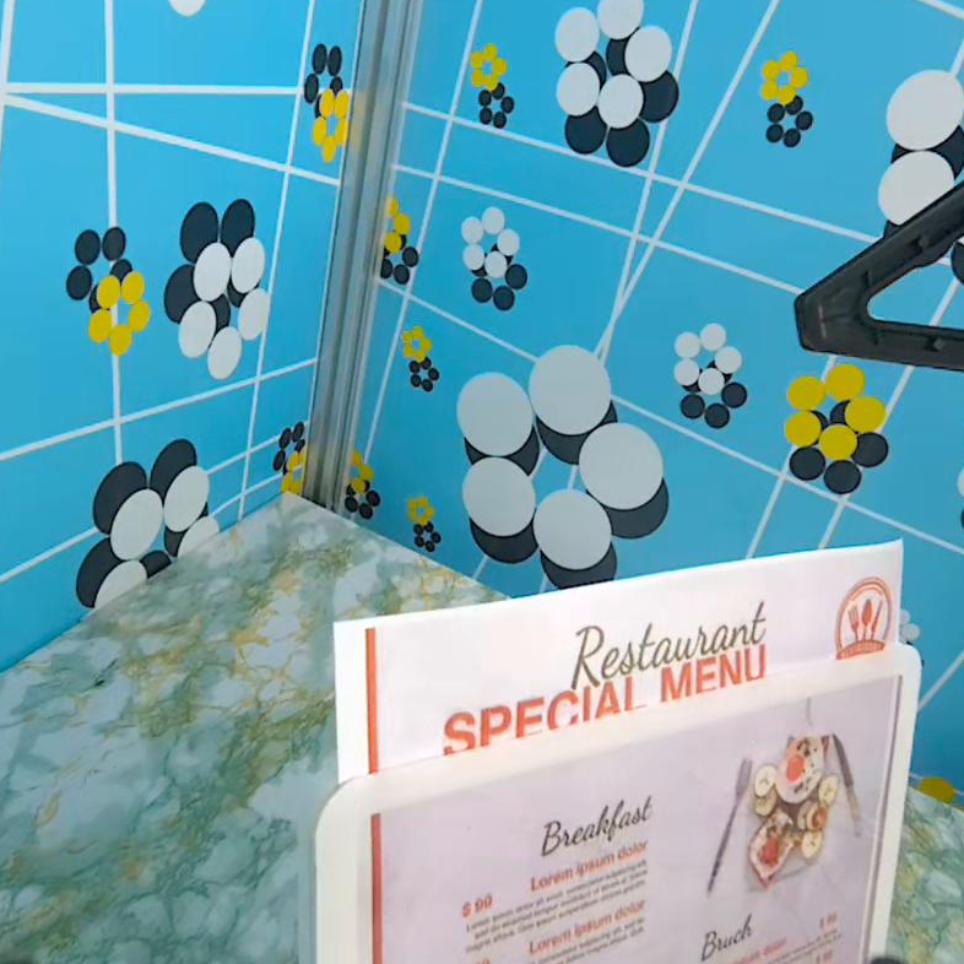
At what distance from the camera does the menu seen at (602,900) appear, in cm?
It's roughly 22.6 cm from the lens.
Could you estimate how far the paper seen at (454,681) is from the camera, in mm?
190 mm from the camera.
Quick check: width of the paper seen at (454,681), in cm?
Something like 3.3 cm.
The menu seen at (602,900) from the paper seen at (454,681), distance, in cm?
Roughly 8.3 cm in a straight line.
